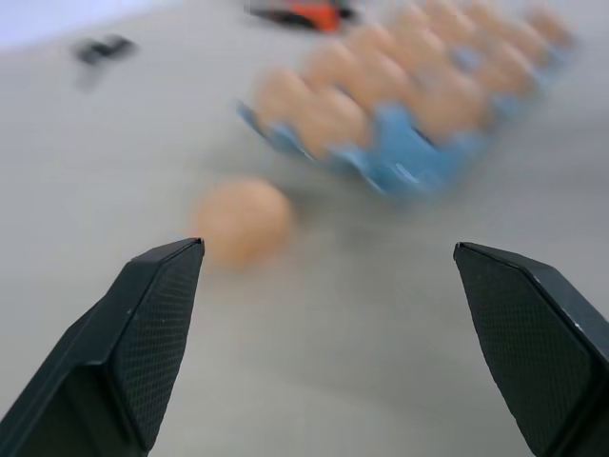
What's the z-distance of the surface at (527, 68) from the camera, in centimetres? Around 25.5 centimetres.
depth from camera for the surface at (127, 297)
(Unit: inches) I'd estimate 2.6 inches.
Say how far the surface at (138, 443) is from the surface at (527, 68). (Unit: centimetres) My estimate is 30.3 centimetres.
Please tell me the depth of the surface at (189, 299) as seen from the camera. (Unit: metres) About 0.091 metres from the camera.
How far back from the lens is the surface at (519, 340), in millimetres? It's 72 millimetres away.
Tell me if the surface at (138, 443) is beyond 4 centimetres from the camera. Yes
